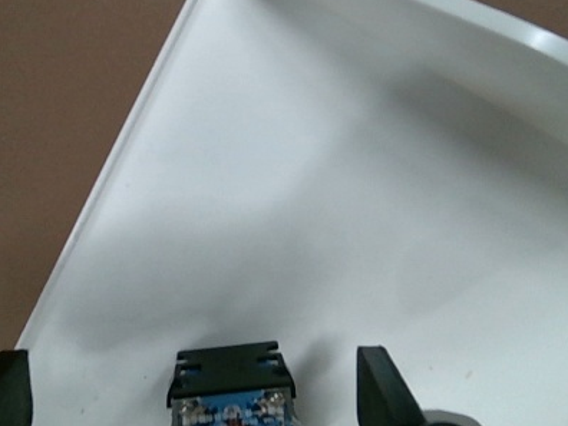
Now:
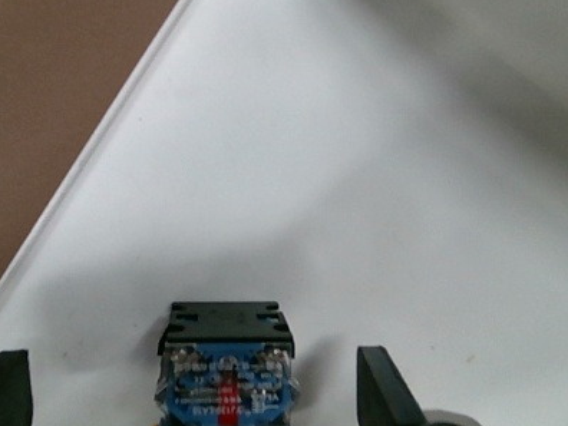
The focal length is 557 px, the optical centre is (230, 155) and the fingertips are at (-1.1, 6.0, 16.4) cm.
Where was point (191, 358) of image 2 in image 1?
[196, 411]
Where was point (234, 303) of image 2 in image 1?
[236, 347]
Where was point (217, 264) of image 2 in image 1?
[215, 311]
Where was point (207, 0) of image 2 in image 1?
[179, 63]
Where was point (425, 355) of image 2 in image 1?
[424, 374]
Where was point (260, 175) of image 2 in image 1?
[245, 223]
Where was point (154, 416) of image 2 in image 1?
out of view
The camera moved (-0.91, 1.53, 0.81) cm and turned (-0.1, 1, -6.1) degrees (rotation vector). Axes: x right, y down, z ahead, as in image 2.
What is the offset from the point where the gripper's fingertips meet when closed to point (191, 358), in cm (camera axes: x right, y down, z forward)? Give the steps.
In image 1: (196, 411)
Lens distortion: small
Without the rotation = (196, 411) rotated by (0.1, -1, 6.1) degrees = (159, 405)
Shift in y = 405 − 358 = 47 px
Pixels from centre = 405 − 155 = 250 px
Depth = (focal length × move down − pixels from centre × move ahead) / shift = (557 × 1.53 − 250 × 0.81) / 47 = (852.21 − 202.5) / 47 = 649.71 / 47 = 13.8 cm
Right of the camera = (x − centre x) × depth / focal length = (191 − 230) × 13.8 / 557 = -1.0 cm
Down from the camera = (y − centre y) × depth / focal length = (358 − 155) × 13.8 / 557 = 5.0 cm
Offset = (right, down, depth) − fingertips = (-1.0, 5.0, 13.8) − (-1.1, 6.0, 16.4) = (0.1, -1.0, -2.6) cm
Would closing now pinch that exact spot? maybe
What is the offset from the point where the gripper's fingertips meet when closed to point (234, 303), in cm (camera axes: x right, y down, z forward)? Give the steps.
In image 1: (236, 347)
Lens distortion: small
Without the rotation = (236, 347) rotated by (0.1, -1, 6.1) degrees = (206, 345)
Shift in y = 345 − 303 = 42 px
Pixels from centre = 345 − 155 = 190 px
Depth = (focal length × move down − pixels from centre × move ahead) / shift = (557 × 1.53 − 190 × 0.81) / 42 = (852.21 − 153.9) / 42 = 698.31 / 42 = 16.6 cm
Right of the camera = (x − centre x) × depth / focal length = (234 − 230) × 16.6 / 557 = 0.1 cm
Down from the camera = (y − centre y) × depth / focal length = (303 − 155) × 16.6 / 557 = 4.4 cm
Offset = (right, down, depth) − fingertips = (0.1, 4.4, 16.6) − (-1.1, 6.0, 16.4) = (1.2, -1.6, 0.2) cm
Would closing now pinch that exact spot? maybe
